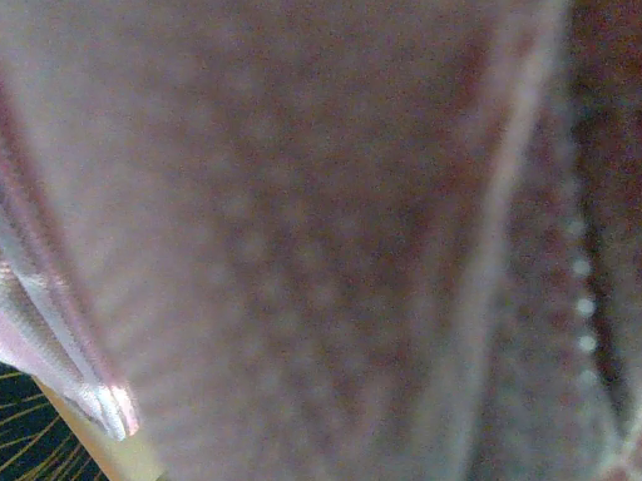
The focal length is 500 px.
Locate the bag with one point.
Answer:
(320, 248)

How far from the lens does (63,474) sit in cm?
69.2

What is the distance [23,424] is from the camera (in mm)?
714

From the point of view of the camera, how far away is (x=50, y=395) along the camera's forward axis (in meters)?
0.742

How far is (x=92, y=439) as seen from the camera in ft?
2.369
